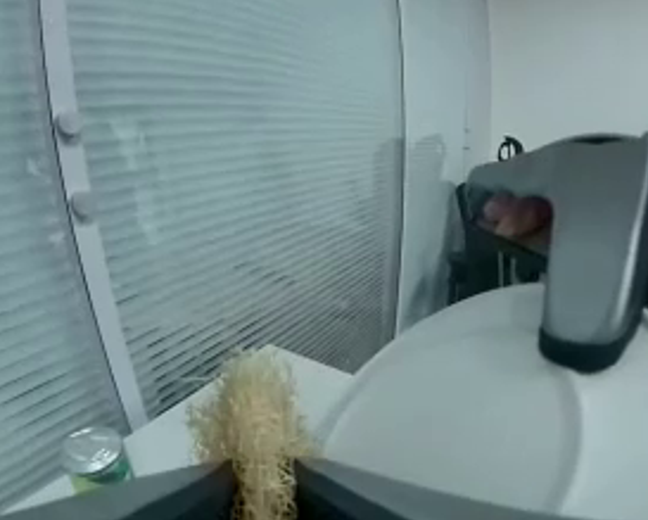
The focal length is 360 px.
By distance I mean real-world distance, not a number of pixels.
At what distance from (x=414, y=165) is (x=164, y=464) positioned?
50.39 inches

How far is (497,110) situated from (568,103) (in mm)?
556

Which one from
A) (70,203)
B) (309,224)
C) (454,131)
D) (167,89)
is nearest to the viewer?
(70,203)

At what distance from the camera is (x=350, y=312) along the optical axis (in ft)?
3.59

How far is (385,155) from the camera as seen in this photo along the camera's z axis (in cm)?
112.7

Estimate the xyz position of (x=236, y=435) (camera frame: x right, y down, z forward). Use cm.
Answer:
(-2.5, 5.3, 9.8)

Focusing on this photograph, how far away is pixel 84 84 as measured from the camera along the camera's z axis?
0.36m

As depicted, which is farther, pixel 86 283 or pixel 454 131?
pixel 454 131

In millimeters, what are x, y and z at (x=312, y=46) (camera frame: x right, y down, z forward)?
(-14, -473, 740)

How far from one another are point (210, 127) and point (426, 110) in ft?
3.63

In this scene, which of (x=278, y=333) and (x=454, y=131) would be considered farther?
(x=454, y=131)

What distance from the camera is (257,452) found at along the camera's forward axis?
3.71 inches

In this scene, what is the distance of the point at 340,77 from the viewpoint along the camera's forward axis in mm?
852

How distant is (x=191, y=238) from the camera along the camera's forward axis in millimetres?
548

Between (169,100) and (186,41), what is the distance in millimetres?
103

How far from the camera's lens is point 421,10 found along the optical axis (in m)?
1.27

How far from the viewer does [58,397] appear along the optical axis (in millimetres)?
377

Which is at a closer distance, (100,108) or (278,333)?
(100,108)

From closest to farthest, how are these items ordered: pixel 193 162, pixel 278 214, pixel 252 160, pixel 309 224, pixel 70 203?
pixel 70 203, pixel 193 162, pixel 252 160, pixel 278 214, pixel 309 224

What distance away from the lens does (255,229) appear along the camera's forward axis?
2.218ft

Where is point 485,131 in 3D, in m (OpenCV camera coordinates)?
(1.215, -0.958, 2.582)

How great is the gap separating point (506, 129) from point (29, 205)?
10.405ft

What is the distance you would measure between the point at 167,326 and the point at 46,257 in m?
0.23
